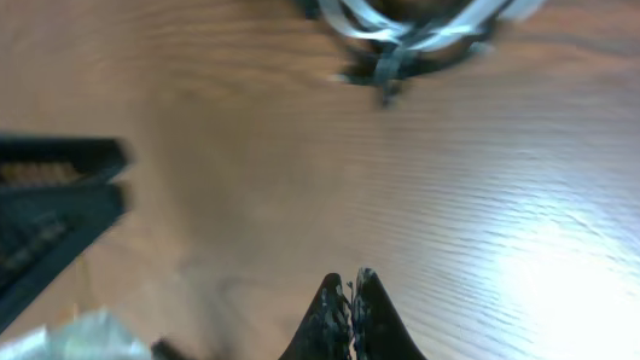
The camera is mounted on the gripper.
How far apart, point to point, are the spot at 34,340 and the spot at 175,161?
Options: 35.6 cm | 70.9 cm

70.9 cm

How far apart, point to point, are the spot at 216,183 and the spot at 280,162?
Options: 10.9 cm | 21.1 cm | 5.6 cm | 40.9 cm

10.9 cm

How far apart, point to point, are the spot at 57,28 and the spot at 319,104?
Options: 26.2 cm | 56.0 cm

56.0 cm

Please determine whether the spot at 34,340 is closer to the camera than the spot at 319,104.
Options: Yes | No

No

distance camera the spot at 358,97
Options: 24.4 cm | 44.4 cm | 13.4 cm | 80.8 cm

24.4 cm

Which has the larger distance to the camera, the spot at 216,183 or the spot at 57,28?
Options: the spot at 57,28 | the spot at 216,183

the spot at 57,28

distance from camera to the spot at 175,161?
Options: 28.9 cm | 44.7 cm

44.7 cm

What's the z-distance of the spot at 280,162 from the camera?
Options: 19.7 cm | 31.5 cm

31.5 cm

